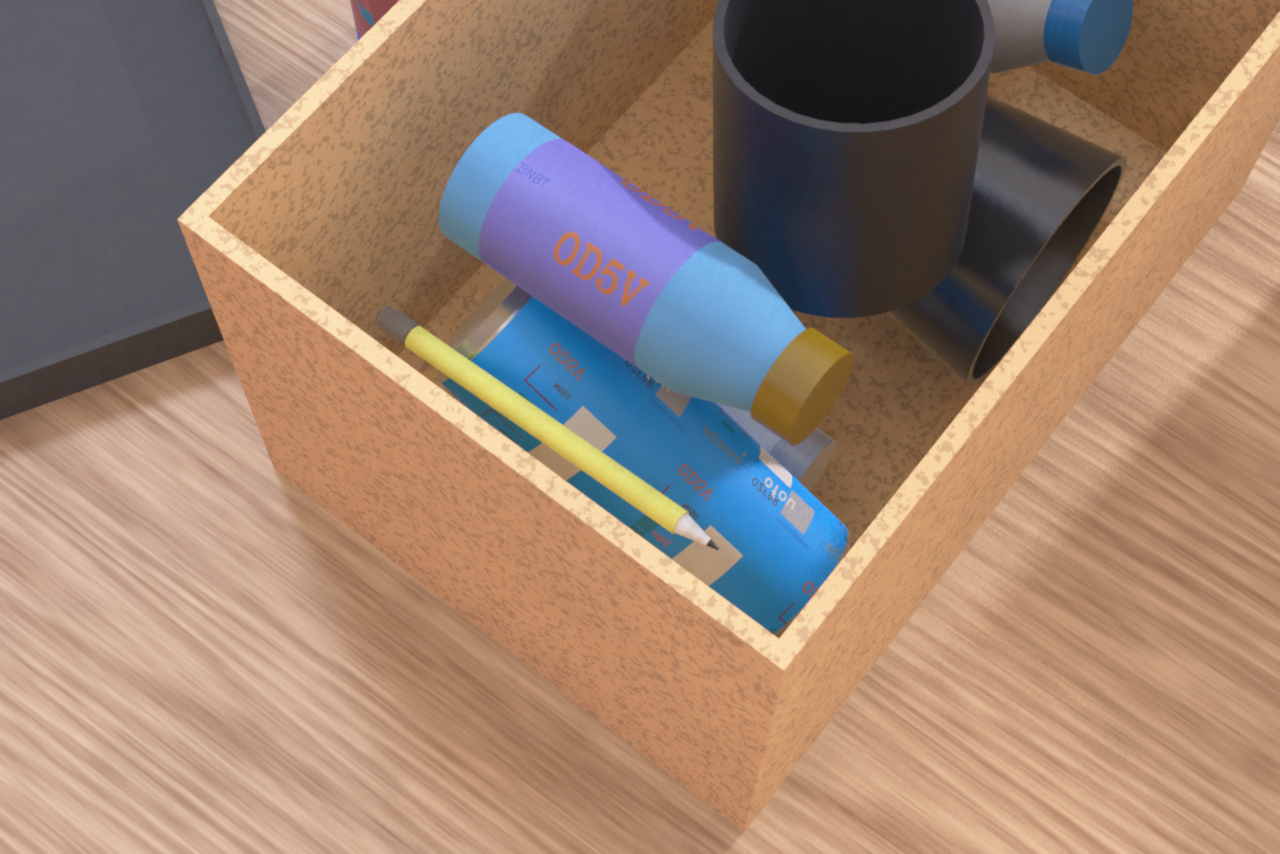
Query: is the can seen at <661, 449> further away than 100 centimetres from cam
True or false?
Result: False
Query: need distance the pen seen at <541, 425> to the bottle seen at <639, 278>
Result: 5.6 centimetres
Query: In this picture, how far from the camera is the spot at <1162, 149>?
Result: 75.4 centimetres
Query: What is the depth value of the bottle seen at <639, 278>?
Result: 55.9 centimetres
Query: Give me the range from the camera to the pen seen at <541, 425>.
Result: 58.8 centimetres
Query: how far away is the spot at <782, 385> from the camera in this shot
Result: 55.1 centimetres
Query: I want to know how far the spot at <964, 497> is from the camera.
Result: 60.0 centimetres
